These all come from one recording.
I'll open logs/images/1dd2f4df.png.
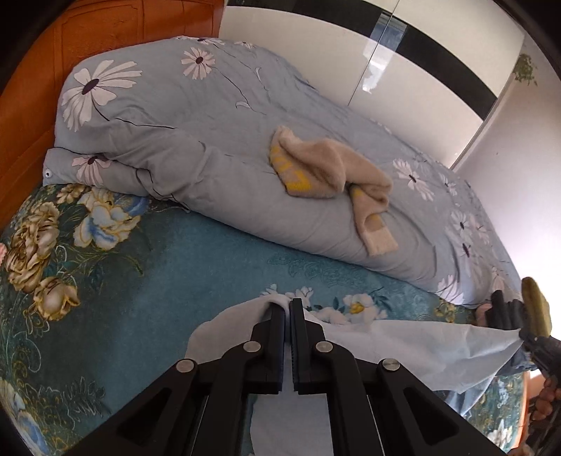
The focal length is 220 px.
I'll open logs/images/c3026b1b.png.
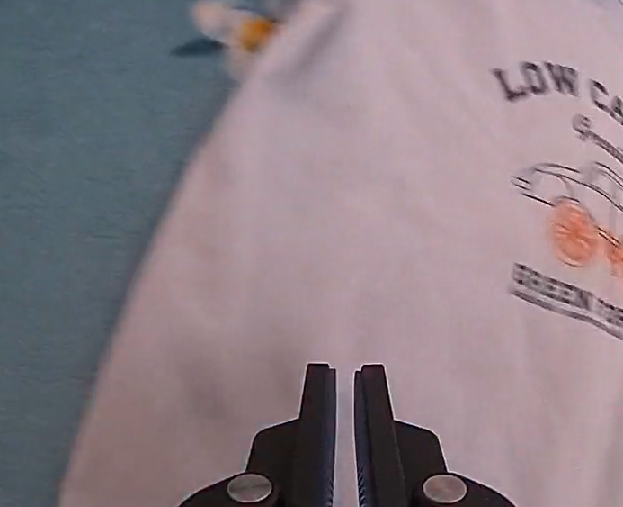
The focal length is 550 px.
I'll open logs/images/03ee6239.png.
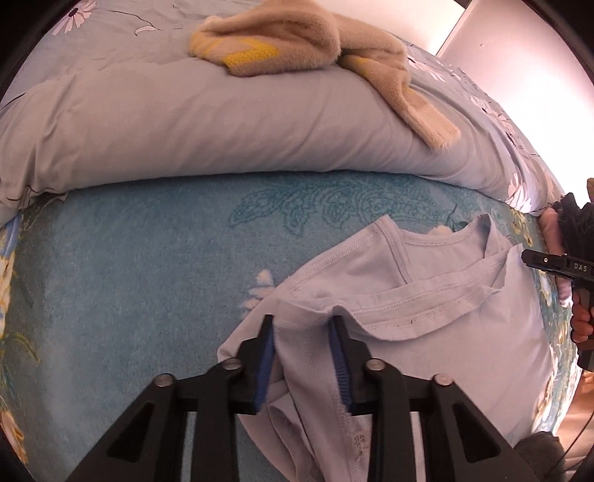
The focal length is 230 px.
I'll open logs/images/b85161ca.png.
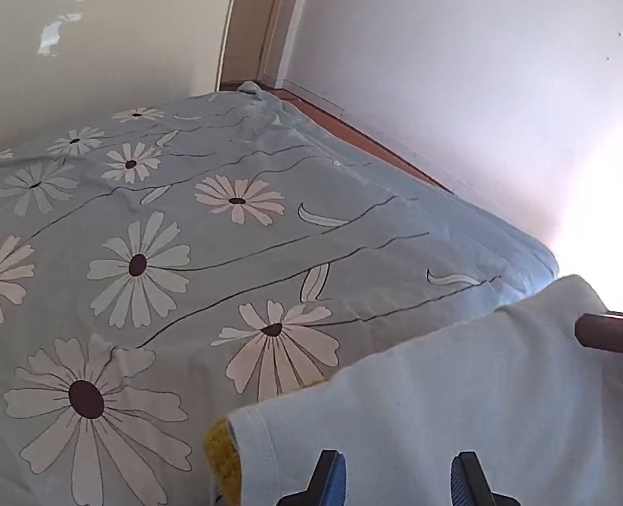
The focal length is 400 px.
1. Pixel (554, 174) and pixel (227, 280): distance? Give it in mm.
Around 1502 millimeters, point to point.
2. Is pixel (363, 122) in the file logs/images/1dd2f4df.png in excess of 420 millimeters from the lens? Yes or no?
yes
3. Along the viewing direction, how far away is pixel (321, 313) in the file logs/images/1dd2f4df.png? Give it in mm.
The depth is 335 millimeters.
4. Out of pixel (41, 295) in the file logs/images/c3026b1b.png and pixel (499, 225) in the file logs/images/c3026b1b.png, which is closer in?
The nearer one is pixel (41, 295) in the file logs/images/c3026b1b.png.
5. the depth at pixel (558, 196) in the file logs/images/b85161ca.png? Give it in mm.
1468 millimeters.
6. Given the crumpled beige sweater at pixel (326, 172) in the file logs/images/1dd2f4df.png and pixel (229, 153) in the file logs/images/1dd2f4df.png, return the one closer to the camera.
The crumpled beige sweater at pixel (326, 172) in the file logs/images/1dd2f4df.png.
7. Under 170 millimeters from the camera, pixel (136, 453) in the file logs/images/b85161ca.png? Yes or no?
no
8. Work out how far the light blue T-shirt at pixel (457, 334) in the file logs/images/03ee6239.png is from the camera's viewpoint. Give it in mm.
Looks like 153 millimeters.
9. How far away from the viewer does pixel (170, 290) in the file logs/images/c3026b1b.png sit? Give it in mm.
Somewhere near 147 millimeters.
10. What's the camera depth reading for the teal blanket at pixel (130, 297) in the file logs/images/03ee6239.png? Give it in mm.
Around 117 millimeters.
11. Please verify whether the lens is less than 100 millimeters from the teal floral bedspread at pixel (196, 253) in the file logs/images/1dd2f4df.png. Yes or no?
no
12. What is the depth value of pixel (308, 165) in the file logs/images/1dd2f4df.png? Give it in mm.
The depth is 418 millimeters.
